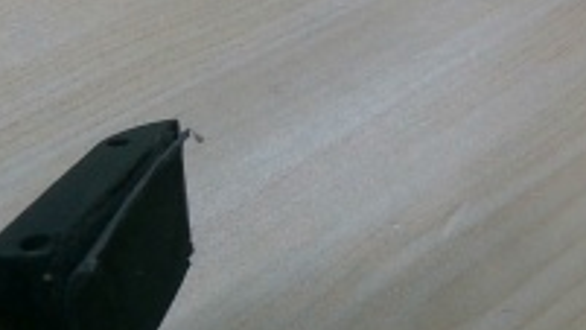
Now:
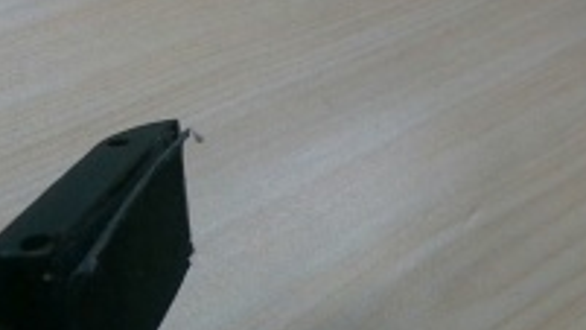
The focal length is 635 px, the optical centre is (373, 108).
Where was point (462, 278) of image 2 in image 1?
[438, 298]
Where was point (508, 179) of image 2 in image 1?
[494, 170]
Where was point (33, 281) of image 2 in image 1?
on the gripper
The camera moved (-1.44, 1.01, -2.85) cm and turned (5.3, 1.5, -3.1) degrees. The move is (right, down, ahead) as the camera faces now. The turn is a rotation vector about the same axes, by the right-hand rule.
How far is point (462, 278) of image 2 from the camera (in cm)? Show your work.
Match in image 1: (438, 298)
Lens distortion: small
With the camera's turn undone = (438, 298) rotated by (-5.3, -1.5, 3.1) degrees = (411, 366)
Shift in y = 366 - 278 = 88 px
Pixels from centre = 366 - 108 = 258 px
Depth = (focal length * move down - pixels from centre * move ahead) / shift = (635 * 1.01 - 258 * (-2.85)) / 88 = (641.35 - (-735.3)) / 88 = 1376.65 / 88 = 15.6 cm
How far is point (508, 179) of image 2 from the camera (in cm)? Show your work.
Match in image 1: (494, 170)
Lens distortion: small
With the camera's turn undone = (494, 170) rotated by (-5.3, -1.5, 3.1) degrees = (473, 236)
Shift in y = 236 - 179 = 57 px
Pixels from centre = 236 - 108 = 128 px
Depth = (focal length * move down - pixels from centre * move ahead) / shift = (635 * 1.01 - 128 * (-2.85)) / 57 = (641.35 - (-364.8)) / 57 = 1006.15 / 57 = 17.7 cm
